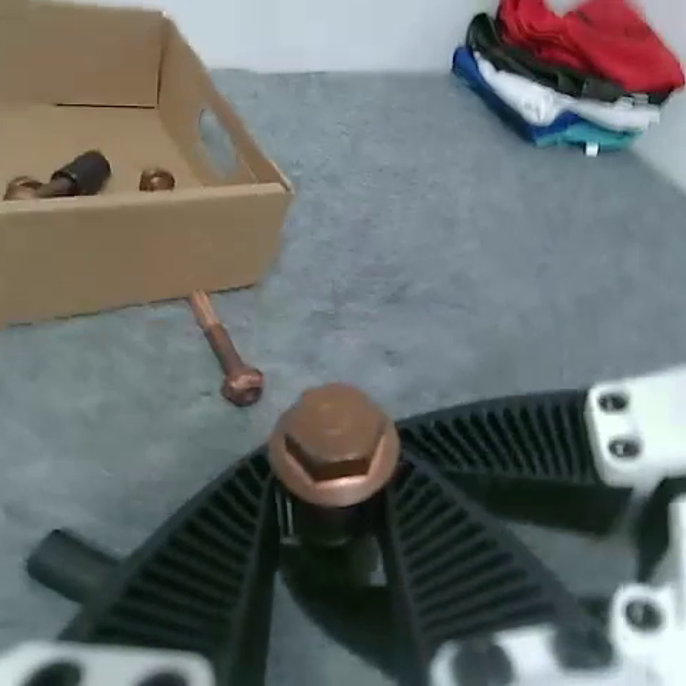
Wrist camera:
What does the copper-coloured bolt at (335, 443) measure across (cm)? No need to be exact.
roughly 2 centimetres

Estimate how far the copper-coloured bolt at (335, 443) lies from the copper bolt at (243, 385) in the physical scene. (in cm) No need to be exact.
roughly 20 centimetres

So how far away from us is the copper-coloured bolt at (335, 443) in this picture (cm)? No need to be exact.
roughly 11 centimetres

